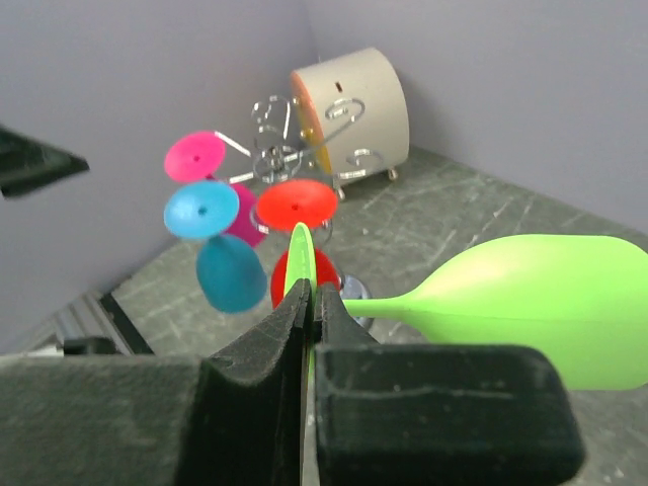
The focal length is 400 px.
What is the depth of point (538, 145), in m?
0.701
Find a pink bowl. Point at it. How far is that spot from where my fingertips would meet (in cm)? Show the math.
Where the fingertips would meet: at (323, 285), depth ~ 14.9 cm
Pink bowl: at (194, 157), depth ~ 47.1 cm
Ahead = object depth - fingertip depth = 47.1 - 14.9 = 32.2 cm
Right of the fingertips ~ -15.9 cm
Down from the fingertips ~ -11.5 cm
Total distance = sqrt(ahead**2 + right**2 + down**2) = sqrt(32.2**2 + (-15.9)**2 + (-11.5)**2) = 37.7 cm
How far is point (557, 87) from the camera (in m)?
0.607
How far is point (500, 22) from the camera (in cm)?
60.3
